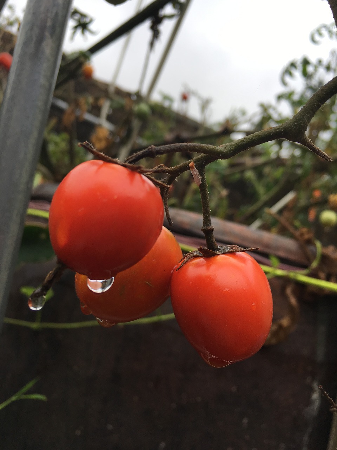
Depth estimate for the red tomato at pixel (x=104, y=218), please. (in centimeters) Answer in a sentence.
From where the picture was taken, the red tomato at pixel (x=104, y=218) is about 12 centimeters away.

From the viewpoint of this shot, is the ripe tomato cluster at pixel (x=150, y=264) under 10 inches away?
yes

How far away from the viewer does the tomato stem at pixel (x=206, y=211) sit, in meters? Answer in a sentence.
In this image, the depth of the tomato stem at pixel (x=206, y=211) is roughly 0.14 meters.

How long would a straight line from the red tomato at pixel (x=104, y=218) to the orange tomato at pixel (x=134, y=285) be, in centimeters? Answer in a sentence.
Measured in 3D, the distance from the red tomato at pixel (x=104, y=218) to the orange tomato at pixel (x=134, y=285) is 3 centimeters.

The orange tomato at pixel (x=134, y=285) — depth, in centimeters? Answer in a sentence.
The z-distance from the camera to the orange tomato at pixel (x=134, y=285) is 14 centimeters.

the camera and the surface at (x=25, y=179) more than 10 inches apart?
no

